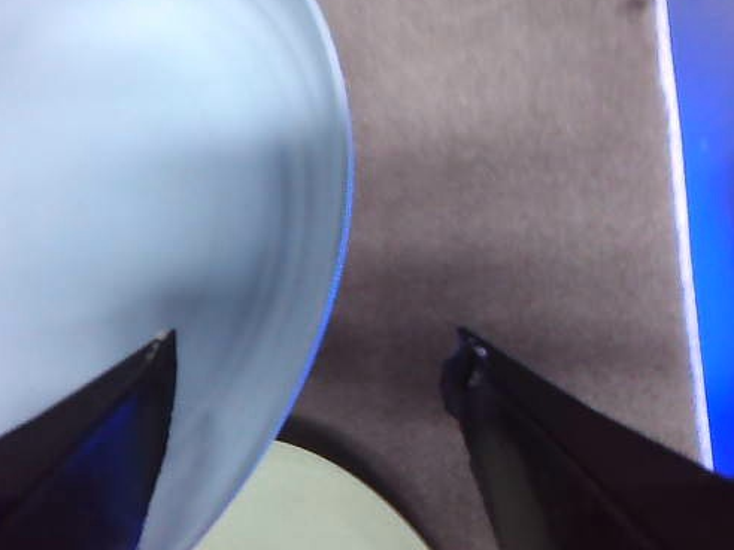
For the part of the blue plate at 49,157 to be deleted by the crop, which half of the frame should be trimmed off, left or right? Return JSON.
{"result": "left"}

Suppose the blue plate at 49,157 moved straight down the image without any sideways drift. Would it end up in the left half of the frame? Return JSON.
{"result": "yes"}

